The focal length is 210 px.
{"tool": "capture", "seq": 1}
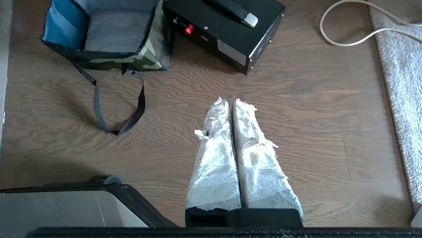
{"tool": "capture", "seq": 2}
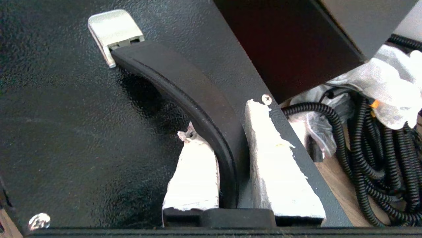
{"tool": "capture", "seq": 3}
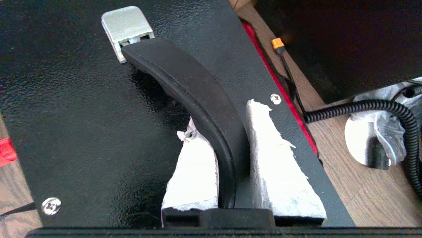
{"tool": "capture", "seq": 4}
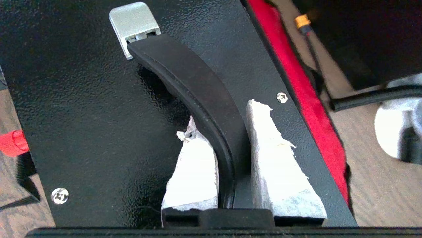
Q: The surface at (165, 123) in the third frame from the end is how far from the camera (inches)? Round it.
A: The depth is 6 in.
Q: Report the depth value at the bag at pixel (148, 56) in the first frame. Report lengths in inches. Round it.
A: 22 in or so.
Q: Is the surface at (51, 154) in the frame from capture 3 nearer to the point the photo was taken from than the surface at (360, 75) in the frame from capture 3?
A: Yep
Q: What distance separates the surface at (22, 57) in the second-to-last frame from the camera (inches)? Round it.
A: Approximately 5 in.
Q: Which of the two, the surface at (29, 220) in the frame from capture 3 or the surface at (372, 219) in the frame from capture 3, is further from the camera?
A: The surface at (372, 219) in the frame from capture 3 is the farther one.
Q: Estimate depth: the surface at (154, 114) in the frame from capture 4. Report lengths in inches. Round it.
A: Close to 6 in.
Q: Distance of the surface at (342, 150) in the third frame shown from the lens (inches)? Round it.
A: Depth: 18 in.
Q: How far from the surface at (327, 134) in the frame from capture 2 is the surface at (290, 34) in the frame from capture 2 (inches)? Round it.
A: Straight line: 12 in.
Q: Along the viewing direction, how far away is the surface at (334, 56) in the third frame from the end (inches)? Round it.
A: Maybe 11 in.
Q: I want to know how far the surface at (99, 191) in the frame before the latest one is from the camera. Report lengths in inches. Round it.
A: 5 in or so.
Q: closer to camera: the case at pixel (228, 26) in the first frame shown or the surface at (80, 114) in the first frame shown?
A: Should be the case at pixel (228, 26) in the first frame shown.
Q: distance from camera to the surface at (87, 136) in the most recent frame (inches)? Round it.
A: 5 in.
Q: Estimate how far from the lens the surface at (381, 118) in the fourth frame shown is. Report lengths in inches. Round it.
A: It's 16 in away.
